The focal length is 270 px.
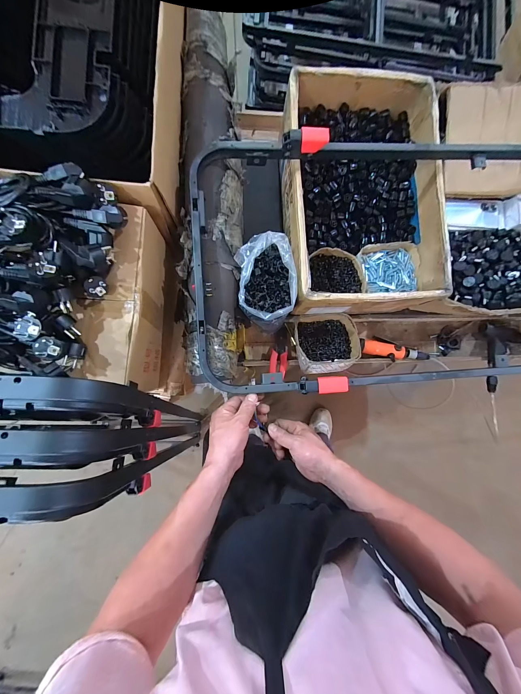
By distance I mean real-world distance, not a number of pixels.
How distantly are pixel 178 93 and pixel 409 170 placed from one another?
0.58m

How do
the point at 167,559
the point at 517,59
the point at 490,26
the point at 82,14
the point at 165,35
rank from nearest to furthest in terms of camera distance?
the point at 167,559 < the point at 82,14 < the point at 165,35 < the point at 517,59 < the point at 490,26

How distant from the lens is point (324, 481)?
48.1 centimetres

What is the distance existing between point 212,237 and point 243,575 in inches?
21.22

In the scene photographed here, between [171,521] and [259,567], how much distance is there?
0.16m

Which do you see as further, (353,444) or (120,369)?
(353,444)

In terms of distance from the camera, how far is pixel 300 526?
0.35 meters

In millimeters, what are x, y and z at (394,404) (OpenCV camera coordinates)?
(671, 287, 1336)

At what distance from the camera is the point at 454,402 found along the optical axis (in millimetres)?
1434

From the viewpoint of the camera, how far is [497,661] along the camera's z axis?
21.2 cm

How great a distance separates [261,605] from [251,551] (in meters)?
0.09

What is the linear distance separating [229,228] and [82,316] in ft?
1.08

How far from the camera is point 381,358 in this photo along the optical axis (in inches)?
29.92

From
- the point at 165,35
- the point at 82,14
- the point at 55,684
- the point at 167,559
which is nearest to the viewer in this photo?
the point at 55,684

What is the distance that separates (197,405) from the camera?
1436 mm

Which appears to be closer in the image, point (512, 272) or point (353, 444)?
point (512, 272)

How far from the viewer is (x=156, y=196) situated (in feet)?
1.53

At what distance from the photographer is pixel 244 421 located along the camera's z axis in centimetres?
46.6

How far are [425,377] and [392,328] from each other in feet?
1.07

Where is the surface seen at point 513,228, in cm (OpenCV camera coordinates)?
(68.5, -32.1, 72.1)

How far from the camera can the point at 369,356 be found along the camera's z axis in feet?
2.52

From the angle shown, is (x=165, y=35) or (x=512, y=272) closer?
(x=165, y=35)

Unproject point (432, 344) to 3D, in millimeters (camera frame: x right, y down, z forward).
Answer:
(528, -8, 817)
